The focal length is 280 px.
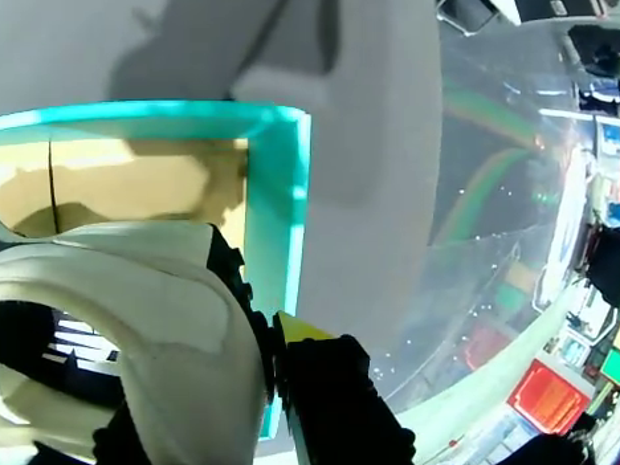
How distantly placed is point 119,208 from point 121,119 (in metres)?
0.149

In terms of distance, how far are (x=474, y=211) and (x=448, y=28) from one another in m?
1.151

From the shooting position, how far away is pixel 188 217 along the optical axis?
265 mm

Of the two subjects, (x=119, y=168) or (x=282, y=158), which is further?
(x=119, y=168)

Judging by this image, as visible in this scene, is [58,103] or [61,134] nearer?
[61,134]

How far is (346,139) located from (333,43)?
0.118 metres

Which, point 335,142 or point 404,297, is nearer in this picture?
point 335,142

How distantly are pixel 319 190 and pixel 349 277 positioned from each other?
0.131 metres

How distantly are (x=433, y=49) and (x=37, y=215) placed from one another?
56.4cm

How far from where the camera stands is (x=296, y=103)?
0.278m

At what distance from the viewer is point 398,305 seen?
1.451ft

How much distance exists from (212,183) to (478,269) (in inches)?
85.14

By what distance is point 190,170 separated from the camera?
251 millimetres

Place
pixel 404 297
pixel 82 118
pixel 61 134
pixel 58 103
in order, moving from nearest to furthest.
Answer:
pixel 82 118 < pixel 61 134 < pixel 58 103 < pixel 404 297

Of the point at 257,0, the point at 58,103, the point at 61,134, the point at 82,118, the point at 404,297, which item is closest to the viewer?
the point at 82,118

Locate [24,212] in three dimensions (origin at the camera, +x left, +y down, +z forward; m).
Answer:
(0.303, -0.014, 0.183)

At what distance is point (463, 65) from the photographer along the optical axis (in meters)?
1.285

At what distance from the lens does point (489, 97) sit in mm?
1447

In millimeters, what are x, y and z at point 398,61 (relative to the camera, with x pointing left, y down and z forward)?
(-126, -220, 310)

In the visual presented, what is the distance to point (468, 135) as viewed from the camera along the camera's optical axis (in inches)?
56.29

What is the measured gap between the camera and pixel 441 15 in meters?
1.114

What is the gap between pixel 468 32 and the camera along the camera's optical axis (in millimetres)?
1227

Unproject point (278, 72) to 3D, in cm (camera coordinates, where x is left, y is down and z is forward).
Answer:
(2.8, -16.8, 25.9)
